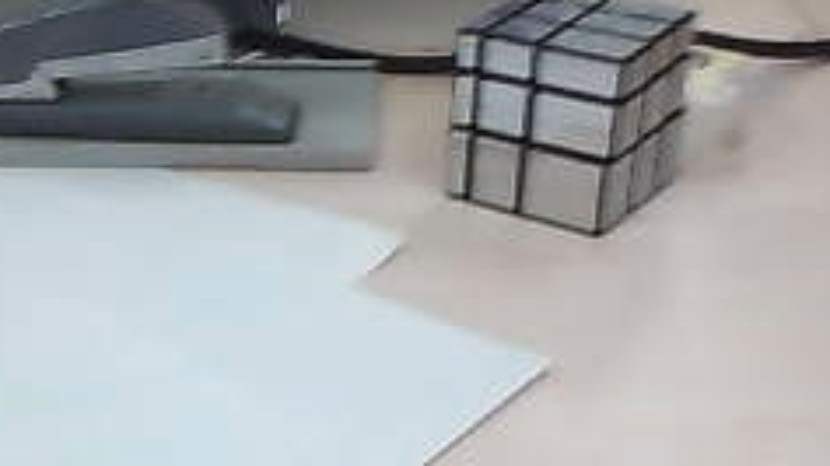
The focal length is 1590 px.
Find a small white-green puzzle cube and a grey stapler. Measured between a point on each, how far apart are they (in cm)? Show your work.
Small white-green puzzle cube: at (569, 113), depth ≈ 49.1 cm
Grey stapler: at (124, 61), depth ≈ 55.8 cm
Offset across the image ≈ 14.8 cm
Depth offset = 55.8 - 49.1 = 6.7 cm
Straight-line distance = sqrt(offset across the image^2 + depth offset^2) = sqrt(14.8^2 + 6.7^2) = 16.2 cm
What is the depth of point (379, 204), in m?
0.525
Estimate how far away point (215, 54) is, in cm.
55.6
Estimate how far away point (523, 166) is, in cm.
50.8
